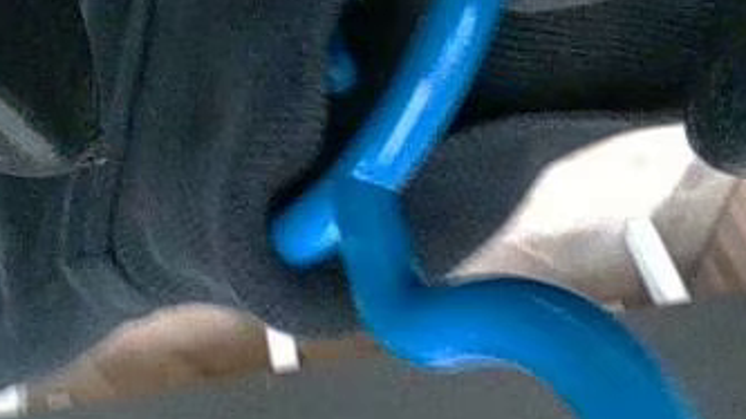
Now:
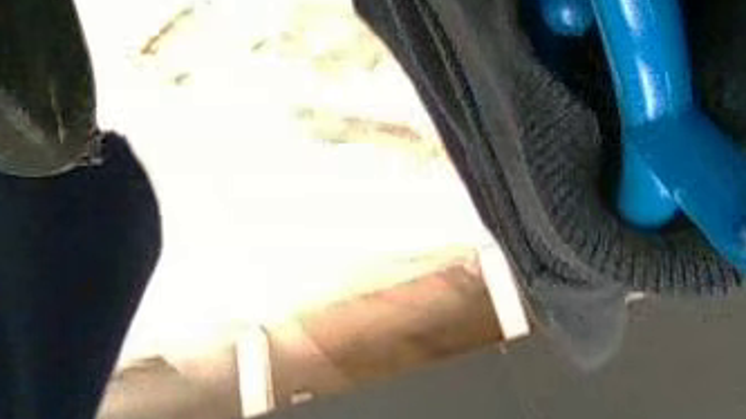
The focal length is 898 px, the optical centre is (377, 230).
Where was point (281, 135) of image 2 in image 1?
hidden
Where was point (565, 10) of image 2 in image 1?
moved
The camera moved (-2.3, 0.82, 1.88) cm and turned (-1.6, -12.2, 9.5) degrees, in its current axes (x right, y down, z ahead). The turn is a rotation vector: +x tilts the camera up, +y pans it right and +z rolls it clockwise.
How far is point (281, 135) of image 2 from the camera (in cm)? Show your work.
Match in image 1: hidden, so can't triangulate
Estimated depth ≈ 104.9 cm
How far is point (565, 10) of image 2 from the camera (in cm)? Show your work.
Match in image 1: it moved, so can't triangulate
Estimated depth ≈ 7.9 cm
